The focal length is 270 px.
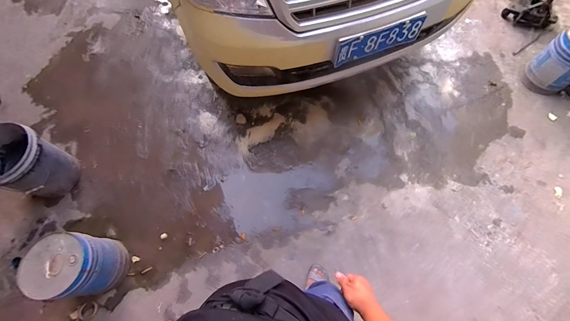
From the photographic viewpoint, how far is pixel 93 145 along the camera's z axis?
1.74m

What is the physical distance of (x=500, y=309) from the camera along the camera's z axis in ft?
4.21

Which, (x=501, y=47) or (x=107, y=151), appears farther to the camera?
(x=501, y=47)

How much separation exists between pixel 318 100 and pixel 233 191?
0.85m

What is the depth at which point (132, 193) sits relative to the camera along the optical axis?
1.62 m

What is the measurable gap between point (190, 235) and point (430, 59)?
206.1 cm

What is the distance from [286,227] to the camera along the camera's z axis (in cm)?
153.3

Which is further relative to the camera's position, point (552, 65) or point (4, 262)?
point (552, 65)

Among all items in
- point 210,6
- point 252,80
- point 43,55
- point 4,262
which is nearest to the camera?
point 210,6

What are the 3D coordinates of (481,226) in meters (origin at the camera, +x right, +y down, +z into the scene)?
(1.088, 0.368, 1.493)

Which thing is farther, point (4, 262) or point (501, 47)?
point (501, 47)

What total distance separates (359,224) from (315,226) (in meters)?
0.25

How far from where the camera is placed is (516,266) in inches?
54.77

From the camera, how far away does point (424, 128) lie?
1802mm

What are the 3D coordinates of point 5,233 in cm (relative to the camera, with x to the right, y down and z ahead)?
(-158.8, 41.6, 153.1)

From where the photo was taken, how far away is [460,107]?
187.4 centimetres

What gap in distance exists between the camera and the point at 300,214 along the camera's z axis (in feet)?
5.10

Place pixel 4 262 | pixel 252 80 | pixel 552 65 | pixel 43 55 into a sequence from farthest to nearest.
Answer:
pixel 43 55 > pixel 552 65 > pixel 4 262 > pixel 252 80

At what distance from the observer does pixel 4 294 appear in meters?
1.44

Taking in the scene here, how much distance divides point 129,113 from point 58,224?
788 millimetres

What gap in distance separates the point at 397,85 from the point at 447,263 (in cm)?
119.2

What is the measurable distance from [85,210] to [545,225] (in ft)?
8.63

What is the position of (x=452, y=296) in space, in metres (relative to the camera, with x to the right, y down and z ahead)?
(0.811, 0.659, 1.305)
